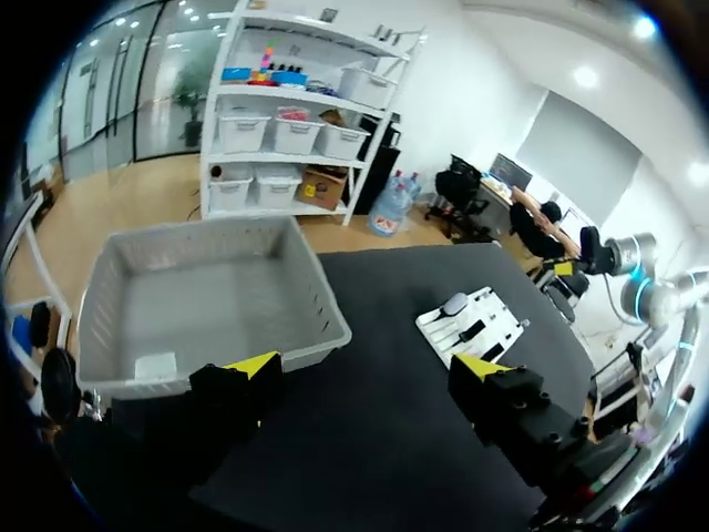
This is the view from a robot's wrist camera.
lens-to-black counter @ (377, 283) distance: 44.6 cm.
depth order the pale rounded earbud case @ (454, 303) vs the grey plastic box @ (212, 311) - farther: The pale rounded earbud case.
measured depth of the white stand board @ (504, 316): 50.0 cm.
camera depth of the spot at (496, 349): 35.8 cm.
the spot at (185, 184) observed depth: 164.9 cm.
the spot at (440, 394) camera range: 30.5 cm.
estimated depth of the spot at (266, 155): 120.6 cm.
